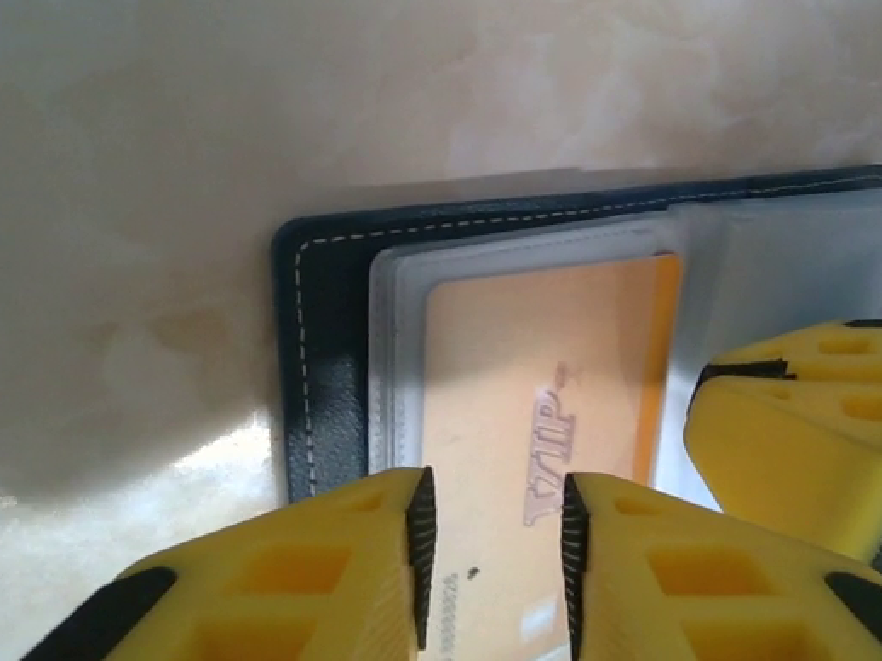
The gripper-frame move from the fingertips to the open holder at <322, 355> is 0.027 m left, 0.013 m up and 0.017 m forward.
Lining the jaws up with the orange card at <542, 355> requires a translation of 0.007 m right and 0.005 m up.
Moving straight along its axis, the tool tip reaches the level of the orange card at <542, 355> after 0.029 m.
